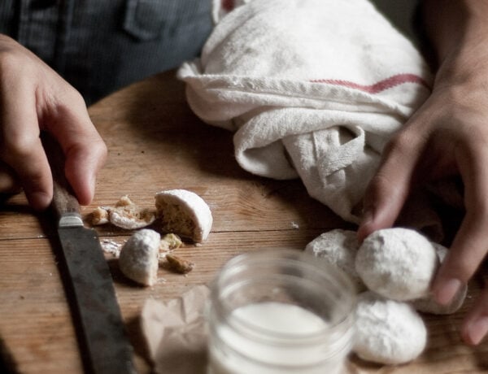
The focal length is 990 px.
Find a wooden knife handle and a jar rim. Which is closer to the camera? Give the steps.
Wooden knife handle: at (59, 178), depth ≈ 58.8 cm
Jar rim: at (285, 258), depth ≈ 49.2 cm
Depths: 49.2 < 58.8
Closer: jar rim
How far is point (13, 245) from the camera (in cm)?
54.9
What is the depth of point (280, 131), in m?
0.610
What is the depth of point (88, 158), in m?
0.583
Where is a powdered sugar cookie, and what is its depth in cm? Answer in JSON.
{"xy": [397, 263], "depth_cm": 50.0}
